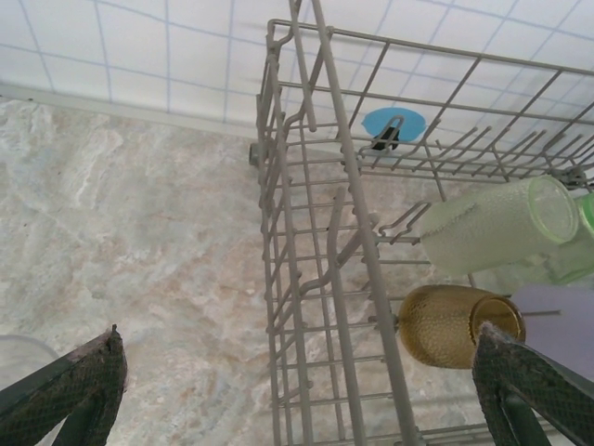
Sideways move to line up with the amber cup seen at x=445, y=325, please. Measure in cm. Reply in plain English.
Answer:
Something like 11.3 centimetres right.
How far to go forward till I'm level with the amber cup seen at x=445, y=325 (cm)? Reply in plain English.
Answer:
Still 14.1 centimetres.
